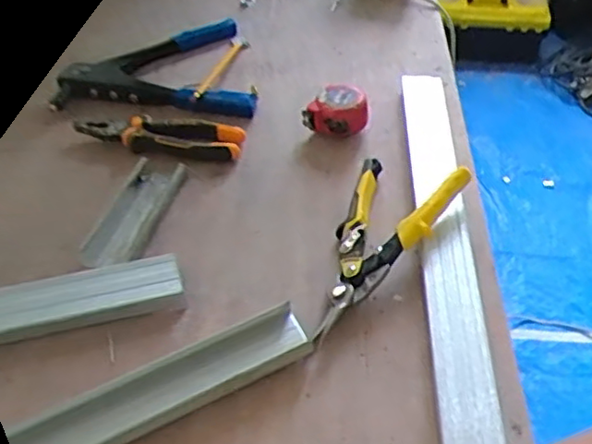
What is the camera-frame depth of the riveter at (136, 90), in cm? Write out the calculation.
Opposite edges: (56, 80), (254, 89)
True size across the line of sight ≈ 26.1 cm
Size in pixels = √((254 - 56)² + (89 - 80)²) = 198 px
Focal length ≈ 650 px
Distance = focal length · true size / size in pixels = 650 · 26.1 / 198 = 85.7 cm
